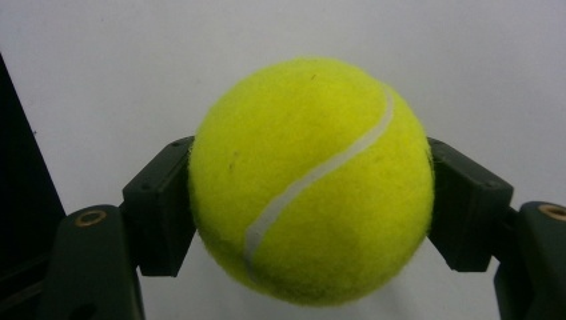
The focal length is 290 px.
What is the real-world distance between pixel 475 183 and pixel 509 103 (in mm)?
115

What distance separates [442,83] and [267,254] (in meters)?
0.144

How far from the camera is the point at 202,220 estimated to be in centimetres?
7.5

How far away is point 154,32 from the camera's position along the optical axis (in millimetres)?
179

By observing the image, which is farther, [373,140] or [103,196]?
[103,196]

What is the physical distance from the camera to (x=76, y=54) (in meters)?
0.181

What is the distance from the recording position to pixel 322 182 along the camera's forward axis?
0.063 m

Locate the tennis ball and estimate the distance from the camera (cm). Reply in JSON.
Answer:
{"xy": [310, 180], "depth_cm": 6.3}

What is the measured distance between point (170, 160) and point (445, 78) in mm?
149

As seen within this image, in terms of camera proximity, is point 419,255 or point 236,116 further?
point 419,255

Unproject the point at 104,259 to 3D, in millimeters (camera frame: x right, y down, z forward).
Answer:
(-36, 20, 58)

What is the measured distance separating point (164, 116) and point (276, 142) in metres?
0.125

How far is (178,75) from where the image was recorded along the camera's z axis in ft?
0.565

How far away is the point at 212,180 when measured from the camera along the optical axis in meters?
0.071

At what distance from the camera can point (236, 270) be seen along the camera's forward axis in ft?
0.234

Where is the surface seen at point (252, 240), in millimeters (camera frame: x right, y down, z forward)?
(-7, 18, 66)

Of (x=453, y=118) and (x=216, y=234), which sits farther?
(x=453, y=118)

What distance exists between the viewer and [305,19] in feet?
0.559
